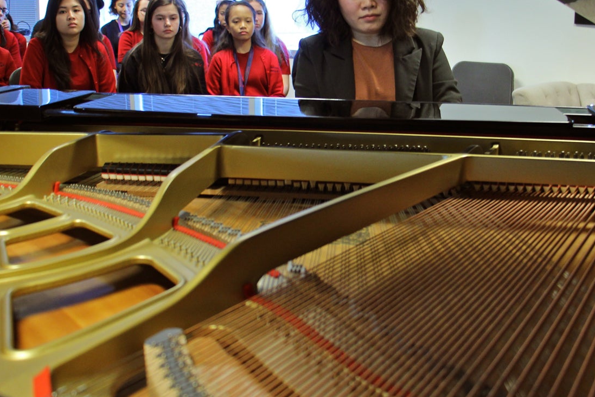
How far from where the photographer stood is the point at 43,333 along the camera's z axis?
1.07 meters

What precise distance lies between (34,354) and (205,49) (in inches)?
219

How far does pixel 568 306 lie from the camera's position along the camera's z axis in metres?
1.04

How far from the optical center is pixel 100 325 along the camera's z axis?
905mm

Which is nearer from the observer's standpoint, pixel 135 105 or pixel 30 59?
pixel 135 105

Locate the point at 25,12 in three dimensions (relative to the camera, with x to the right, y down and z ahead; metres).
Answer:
(-4.41, -3.04, 11.03)

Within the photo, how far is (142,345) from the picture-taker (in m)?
0.92

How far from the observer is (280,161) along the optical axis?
170 cm

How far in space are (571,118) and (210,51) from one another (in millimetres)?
5700

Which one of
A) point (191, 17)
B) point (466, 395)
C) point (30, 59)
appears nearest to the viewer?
point (466, 395)

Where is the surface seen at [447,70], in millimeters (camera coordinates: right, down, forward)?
(685, -583, 2954)

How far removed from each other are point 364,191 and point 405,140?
1.75ft

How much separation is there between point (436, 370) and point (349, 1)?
2.08 m

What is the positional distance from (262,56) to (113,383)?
3954 millimetres

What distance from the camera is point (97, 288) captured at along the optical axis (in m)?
1.23

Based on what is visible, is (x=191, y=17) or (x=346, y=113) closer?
(x=346, y=113)

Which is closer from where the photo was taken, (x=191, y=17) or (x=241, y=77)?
(x=241, y=77)

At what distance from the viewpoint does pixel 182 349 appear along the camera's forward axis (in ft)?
2.97

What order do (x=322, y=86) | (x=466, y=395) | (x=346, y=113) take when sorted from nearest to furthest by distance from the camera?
(x=466, y=395) < (x=346, y=113) < (x=322, y=86)

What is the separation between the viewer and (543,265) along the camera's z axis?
1229 mm

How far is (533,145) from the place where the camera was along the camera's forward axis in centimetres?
168

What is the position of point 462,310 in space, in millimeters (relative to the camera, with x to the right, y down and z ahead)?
(269, 182, 1067)

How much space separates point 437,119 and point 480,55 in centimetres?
487
